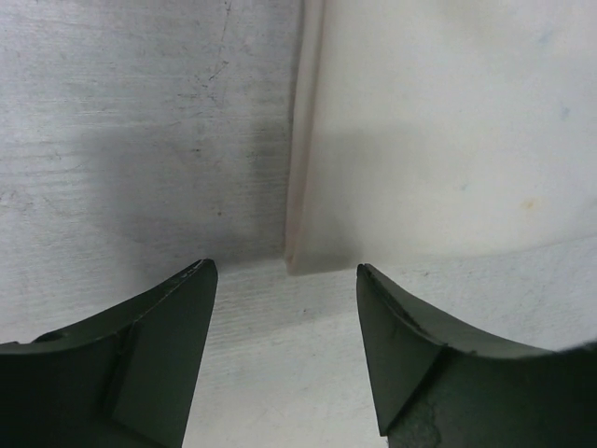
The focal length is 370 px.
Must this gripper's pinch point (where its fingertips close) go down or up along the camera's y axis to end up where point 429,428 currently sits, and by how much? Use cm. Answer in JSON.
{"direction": "down", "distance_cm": 2.2}

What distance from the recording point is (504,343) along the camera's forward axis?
0.07 meters

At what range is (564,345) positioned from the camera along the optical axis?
0.30m

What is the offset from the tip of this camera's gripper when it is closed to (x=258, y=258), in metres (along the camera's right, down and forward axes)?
(-0.011, -0.004, 0.008)

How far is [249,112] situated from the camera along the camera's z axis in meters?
0.13

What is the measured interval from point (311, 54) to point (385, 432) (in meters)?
0.12

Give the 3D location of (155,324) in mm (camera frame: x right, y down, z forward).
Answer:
(-34, 23, 89)

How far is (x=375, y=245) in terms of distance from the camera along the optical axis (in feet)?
0.57

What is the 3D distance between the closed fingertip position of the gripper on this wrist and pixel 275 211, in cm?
2.4

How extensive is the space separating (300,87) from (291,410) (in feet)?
0.61

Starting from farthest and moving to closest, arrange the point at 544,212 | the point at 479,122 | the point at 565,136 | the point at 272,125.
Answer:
1. the point at 544,212
2. the point at 565,136
3. the point at 479,122
4. the point at 272,125

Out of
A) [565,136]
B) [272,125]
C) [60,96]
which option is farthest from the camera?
[565,136]

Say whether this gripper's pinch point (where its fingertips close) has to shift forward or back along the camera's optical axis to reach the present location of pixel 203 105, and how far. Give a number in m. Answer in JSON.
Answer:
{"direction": "back", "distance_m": 0.030}

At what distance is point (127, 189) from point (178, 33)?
0.175ft

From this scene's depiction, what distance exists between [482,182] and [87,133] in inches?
6.55

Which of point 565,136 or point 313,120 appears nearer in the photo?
point 313,120

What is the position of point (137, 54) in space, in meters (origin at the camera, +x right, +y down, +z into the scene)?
(-0.047, -0.051, 0.107)

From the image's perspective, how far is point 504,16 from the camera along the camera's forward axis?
0.14 meters

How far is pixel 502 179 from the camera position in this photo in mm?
178

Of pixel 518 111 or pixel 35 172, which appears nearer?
pixel 35 172

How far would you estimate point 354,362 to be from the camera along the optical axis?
0.22m

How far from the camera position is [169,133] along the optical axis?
0.12m

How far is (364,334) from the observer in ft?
0.42

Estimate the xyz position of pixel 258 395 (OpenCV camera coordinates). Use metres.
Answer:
(-0.021, 0.094, 0.205)

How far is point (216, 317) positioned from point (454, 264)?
5.14 inches

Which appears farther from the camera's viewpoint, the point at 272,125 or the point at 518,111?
the point at 518,111

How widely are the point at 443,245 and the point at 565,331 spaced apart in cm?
19.0
